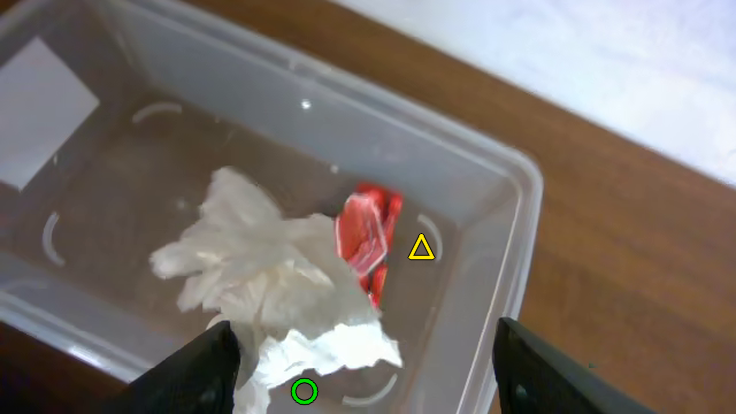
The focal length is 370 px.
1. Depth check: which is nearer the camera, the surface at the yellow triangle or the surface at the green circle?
The surface at the green circle
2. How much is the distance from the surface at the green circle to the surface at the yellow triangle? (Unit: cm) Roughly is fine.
14 cm
